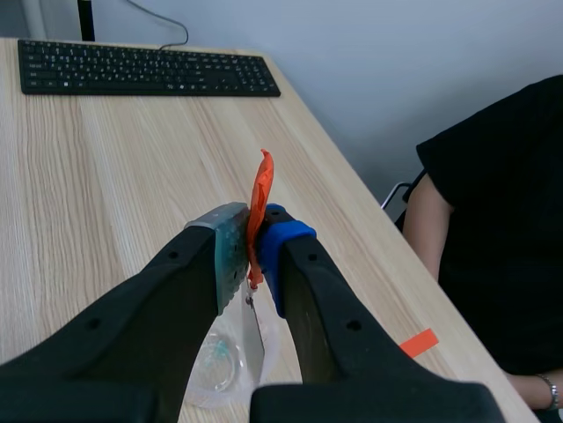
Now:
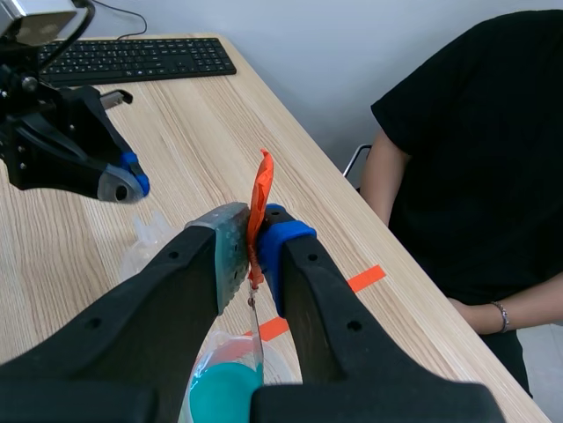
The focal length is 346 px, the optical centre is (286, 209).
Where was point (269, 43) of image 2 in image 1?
[314, 67]
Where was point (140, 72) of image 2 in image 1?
[182, 87]
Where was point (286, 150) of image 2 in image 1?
[331, 186]
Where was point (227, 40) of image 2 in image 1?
[272, 61]
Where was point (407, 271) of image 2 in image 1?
[461, 338]
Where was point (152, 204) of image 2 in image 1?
hidden
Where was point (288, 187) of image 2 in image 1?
[333, 228]
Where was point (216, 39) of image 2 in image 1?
[261, 58]
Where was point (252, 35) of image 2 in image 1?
[298, 57]
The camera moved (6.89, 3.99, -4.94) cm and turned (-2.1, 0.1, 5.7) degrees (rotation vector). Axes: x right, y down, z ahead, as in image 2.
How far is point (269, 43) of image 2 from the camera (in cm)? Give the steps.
Same point in image 1: (314, 67)
Lens distortion: small
Corrected for the turn = (314, 67) rotated by (2.1, -0.1, -5.7) degrees = (299, 50)
Parallax in x = 299 - 269 = 30 px
Pixels from centre = 299 - 286 = 13 px
Depth = (focal length × move right - pixels from centre × move ahead) / parallax = (346 × 6.89 - 13 × (-4.94)) / 30 = (2383.94 - (-64.22)) / 30 = 2448.16 / 30 = 81.6 cm
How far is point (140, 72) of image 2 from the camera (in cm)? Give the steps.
Same point in image 1: (182, 87)
Lens distortion: small
Corrected for the turn = (182, 87) rotated by (2.1, -0.1, -5.7) degrees = (168, 84)
Parallax in x = 168 - 140 = 28 px
Pixels from centre = 168 - 286 = -118 px
Depth = (focal length × move right - pixels from centre × move ahead) / parallax = (346 × 6.89 - (-118) × (-4.94)) / 28 = (2383.94 - 582.92) / 28 = 1801.02 / 28 = 64.3 cm
